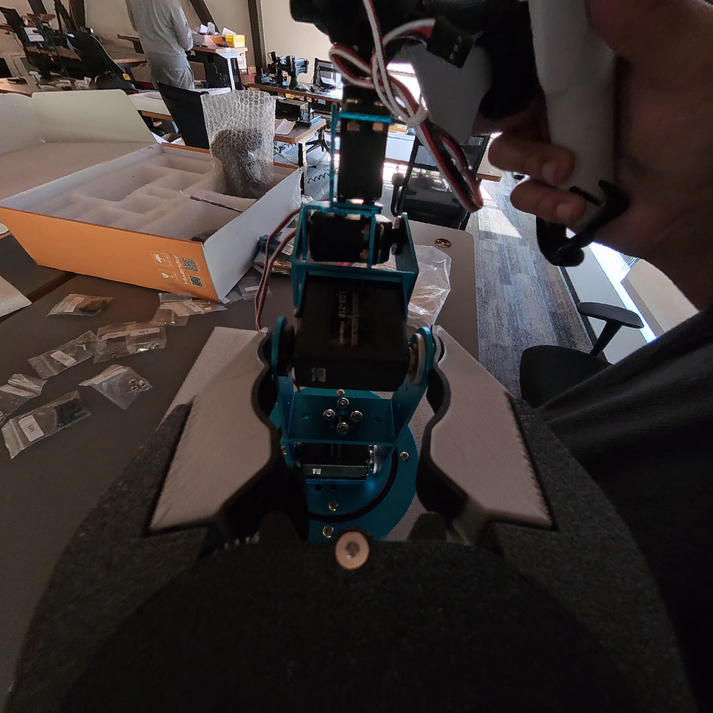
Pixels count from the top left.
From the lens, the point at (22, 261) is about 440 millimeters away.
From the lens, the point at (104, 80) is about 2532 millimeters away.
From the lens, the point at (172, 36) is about 2393 millimeters away.
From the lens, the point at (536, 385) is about 1204 millimeters away.
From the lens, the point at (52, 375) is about 317 millimeters away.
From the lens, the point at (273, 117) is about 539 millimeters away.
